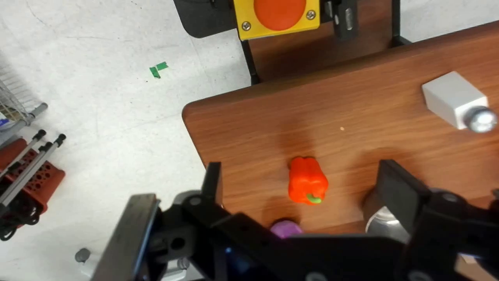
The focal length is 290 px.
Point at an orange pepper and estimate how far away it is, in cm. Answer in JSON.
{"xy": [309, 182], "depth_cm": 35.7}
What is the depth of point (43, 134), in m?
1.216
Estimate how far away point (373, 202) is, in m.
0.405
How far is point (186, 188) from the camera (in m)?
1.440
